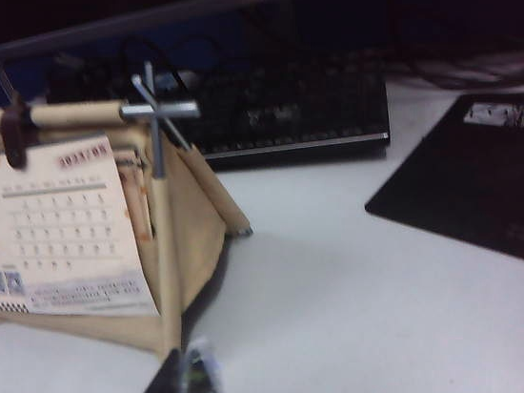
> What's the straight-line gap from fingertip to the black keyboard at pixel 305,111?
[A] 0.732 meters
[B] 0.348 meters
[B] 0.348 meters
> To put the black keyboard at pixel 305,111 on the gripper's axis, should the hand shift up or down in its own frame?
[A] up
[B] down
[B] down
